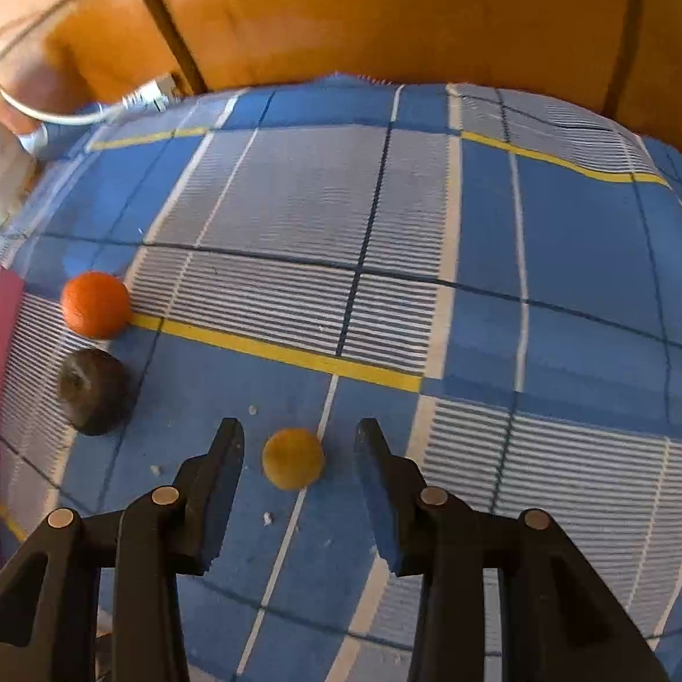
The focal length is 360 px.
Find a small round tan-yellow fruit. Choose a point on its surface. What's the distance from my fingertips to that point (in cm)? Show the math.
Where the fingertips would meet: at (301, 430), depth ~ 12.9 cm
Small round tan-yellow fruit: at (293, 458), depth ~ 12.5 cm
Forward = object depth - fingertip depth = 12.5 - 12.9 = -0.4 cm
Right of the fingertips ~ -0.3 cm
Down from the fingertips ~ 1.0 cm
Straight-line distance = sqrt(forward**2 + right**2 + down**2) = sqrt((-0.4)**2 + (-0.3)**2 + 1.0**2) = 1.1 cm
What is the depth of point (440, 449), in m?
0.128
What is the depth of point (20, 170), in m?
0.278
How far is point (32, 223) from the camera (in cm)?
26.7
